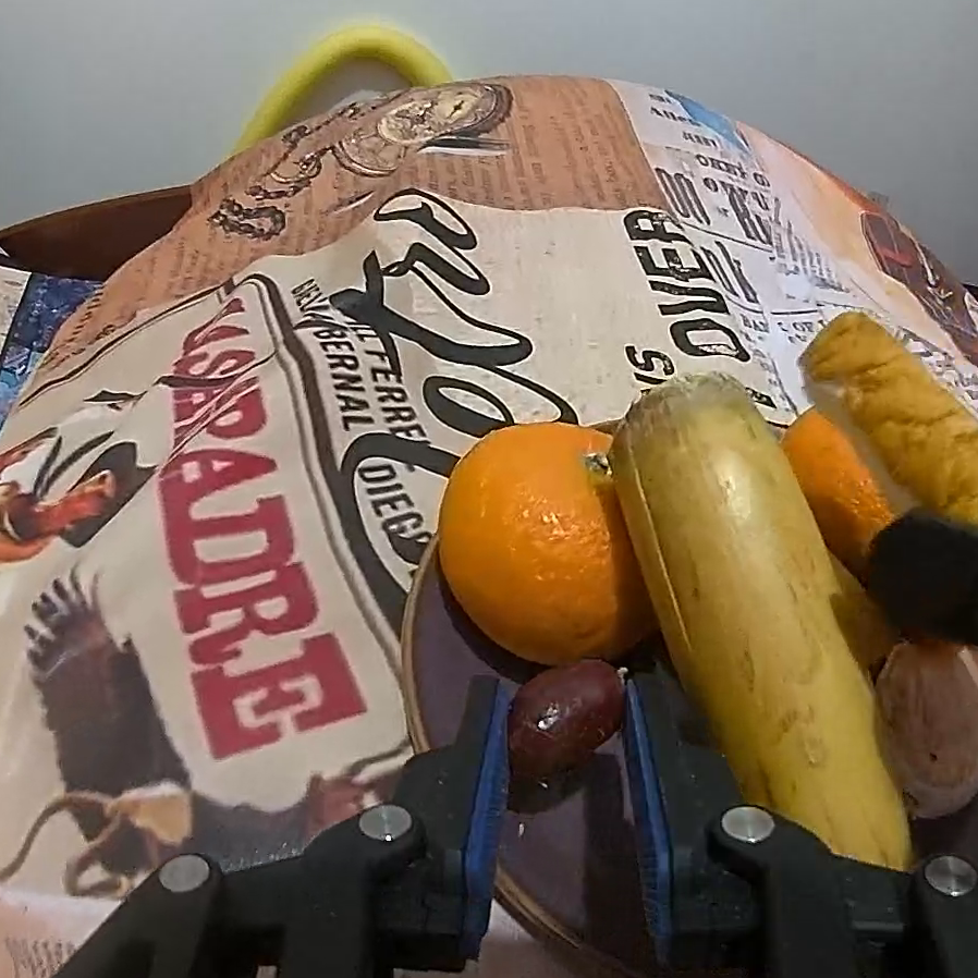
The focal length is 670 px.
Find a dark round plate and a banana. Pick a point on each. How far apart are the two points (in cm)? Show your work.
Dark round plate: pixel (569, 869), depth ~ 12.0 cm
Banana: pixel (720, 525), depth ~ 11.6 cm
Difference across the image ~ 7.3 cm
Depth difference = 12.0 - 11.6 = 0.4 cm
Distance = sqrt(difference across the image**2 + depth difference**2) = sqrt(7.3**2 + 0.4**2) = 7.3 cm
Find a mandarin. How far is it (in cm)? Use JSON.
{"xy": [538, 559], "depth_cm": 14.2}
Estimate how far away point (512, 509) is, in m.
0.144
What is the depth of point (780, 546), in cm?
11.4
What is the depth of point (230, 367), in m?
0.245
